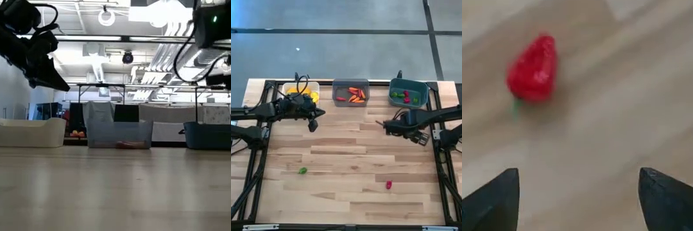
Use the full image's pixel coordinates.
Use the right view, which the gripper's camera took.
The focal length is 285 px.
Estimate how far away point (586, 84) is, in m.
0.180
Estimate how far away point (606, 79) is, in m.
0.180
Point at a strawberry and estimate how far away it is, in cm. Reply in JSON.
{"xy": [534, 69], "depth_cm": 15.8}
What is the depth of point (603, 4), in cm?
17.3
